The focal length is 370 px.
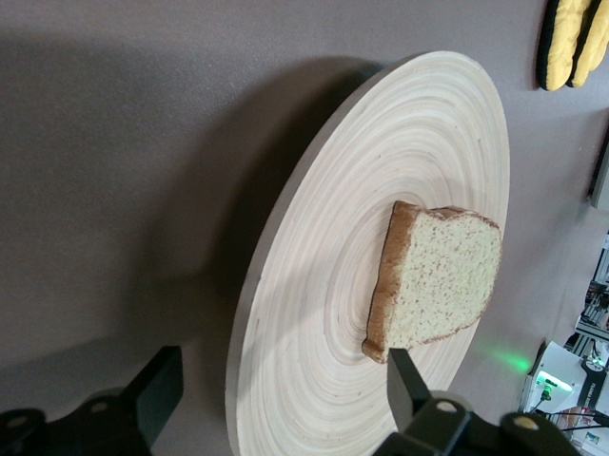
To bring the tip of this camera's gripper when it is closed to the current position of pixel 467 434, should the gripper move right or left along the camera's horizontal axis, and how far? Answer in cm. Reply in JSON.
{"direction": "right", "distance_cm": 5.4}

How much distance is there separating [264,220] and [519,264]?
0.55m

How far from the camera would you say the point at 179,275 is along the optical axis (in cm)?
16.8

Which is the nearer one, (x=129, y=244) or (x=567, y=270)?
(x=129, y=244)

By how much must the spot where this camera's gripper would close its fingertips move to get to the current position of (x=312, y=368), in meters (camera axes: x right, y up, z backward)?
(0.013, -0.022, -0.062)

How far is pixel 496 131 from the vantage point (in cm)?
28.7

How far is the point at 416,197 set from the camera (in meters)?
0.27

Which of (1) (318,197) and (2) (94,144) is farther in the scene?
(1) (318,197)

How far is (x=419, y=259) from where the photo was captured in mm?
264

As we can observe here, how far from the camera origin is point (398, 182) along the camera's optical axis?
0.24 metres

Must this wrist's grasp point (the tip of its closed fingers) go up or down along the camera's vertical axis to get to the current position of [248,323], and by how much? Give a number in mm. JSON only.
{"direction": "up", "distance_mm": 26}

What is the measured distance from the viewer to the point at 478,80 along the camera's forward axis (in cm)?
23.5

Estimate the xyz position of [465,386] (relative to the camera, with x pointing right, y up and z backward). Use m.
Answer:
(0.245, -0.239, -0.568)

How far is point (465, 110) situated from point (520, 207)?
33.4 cm

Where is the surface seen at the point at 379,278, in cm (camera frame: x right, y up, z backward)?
(5.1, -3.4, -26.5)

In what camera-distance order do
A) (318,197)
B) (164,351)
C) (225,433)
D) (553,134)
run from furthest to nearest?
(553,134)
(225,433)
(318,197)
(164,351)

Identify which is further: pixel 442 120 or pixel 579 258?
pixel 579 258

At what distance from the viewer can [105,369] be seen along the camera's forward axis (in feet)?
0.51

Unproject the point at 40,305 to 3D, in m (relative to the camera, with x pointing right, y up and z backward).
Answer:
(-0.096, -0.026, -0.131)

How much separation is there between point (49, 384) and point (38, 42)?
4.78 inches

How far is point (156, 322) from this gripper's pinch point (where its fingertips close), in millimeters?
62

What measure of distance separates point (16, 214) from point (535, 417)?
6.60 inches

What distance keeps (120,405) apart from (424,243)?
212 mm

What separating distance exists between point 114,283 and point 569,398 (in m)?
1.19

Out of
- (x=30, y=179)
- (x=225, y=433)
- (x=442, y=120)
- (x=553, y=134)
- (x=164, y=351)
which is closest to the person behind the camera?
(x=30, y=179)

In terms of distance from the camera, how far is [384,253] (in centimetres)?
26.0

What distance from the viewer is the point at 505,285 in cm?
57.4
